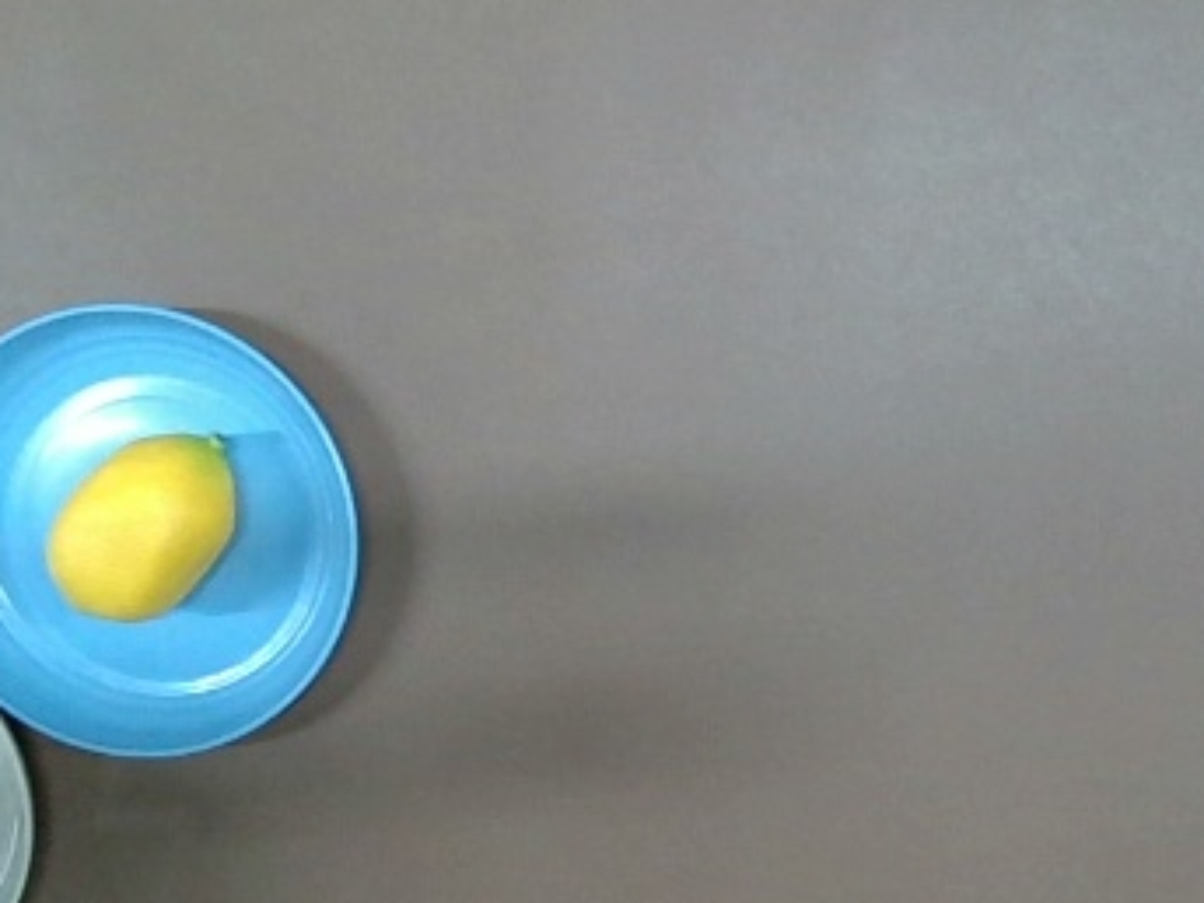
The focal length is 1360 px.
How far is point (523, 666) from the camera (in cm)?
59.8
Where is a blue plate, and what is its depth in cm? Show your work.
Position in the image: (89, 379)
Opposite edges: (131, 306), (131, 754)
Size in pixels = 754 − 306 = 448 px
Real size ≈ 19.3 cm
Distance = focal length × real size / size in pixels = 1360 × 19.3 / 448 = 58.6 cm
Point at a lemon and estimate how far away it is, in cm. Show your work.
Position in the image: (148, 519)
Opposite edges: (71, 603), (222, 452)
Size in pixels = √((222 − 71)² + (603 − 452)²) = 214 px
Real size ≈ 8.4 cm
Distance = focal length × real size / size in pixels = 1360 × 8.4 / 214 = 53.4 cm
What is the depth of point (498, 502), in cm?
58.9
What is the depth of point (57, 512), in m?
0.58
